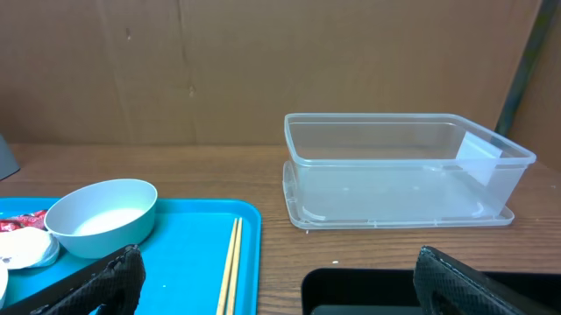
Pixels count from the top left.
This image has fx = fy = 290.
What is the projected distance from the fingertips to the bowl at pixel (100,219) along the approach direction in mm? 242 mm.
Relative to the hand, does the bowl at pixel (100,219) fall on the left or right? Left.
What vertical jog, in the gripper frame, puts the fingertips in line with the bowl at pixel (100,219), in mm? Down: 168 mm.
